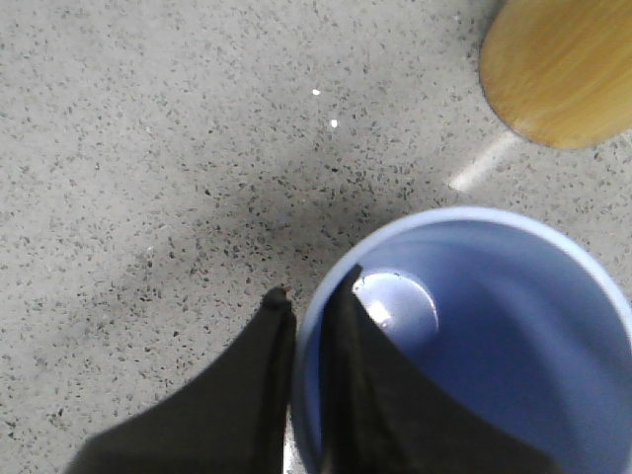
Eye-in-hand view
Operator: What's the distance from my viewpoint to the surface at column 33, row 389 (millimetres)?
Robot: about 215 mm
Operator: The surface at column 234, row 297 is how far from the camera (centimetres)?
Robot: about 22.1 cm
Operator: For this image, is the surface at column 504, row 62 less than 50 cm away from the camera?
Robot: yes
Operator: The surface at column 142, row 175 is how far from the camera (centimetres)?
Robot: about 23.0 cm
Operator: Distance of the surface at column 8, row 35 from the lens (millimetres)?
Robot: about 240 mm
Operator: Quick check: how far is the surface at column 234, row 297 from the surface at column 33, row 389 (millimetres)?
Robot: about 96 mm
